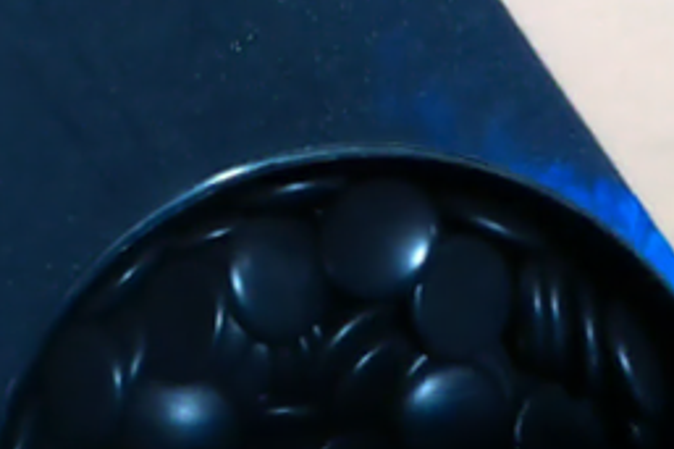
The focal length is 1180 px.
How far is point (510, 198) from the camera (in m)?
0.20
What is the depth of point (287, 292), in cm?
20.1
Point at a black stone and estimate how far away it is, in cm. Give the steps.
Location: (381, 216)
Edges: (380, 182), (380, 298)
Apparent size = 298 - 182 = 116 px
Actual size ≈ 2.0 cm
Depth = focal length · actual size / apparent size = 1180 · 2.0 / 116 = 20.3 cm
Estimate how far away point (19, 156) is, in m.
0.24
